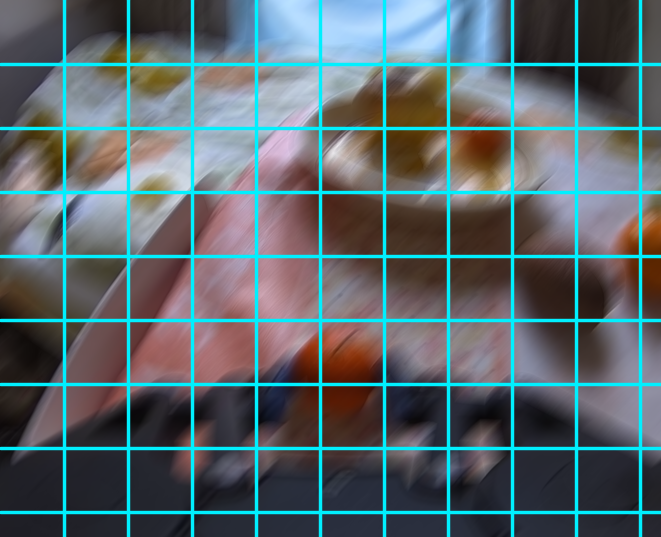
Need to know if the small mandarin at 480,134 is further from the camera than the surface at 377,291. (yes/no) yes
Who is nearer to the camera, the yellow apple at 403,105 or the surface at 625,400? the surface at 625,400
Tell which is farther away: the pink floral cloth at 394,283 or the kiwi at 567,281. the pink floral cloth
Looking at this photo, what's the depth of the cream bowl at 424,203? about 20.8cm
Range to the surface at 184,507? about 4.8cm
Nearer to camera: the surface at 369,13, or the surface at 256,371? the surface at 256,371
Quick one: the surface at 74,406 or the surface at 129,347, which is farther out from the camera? the surface at 129,347
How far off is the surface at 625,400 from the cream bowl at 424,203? about 16.6cm
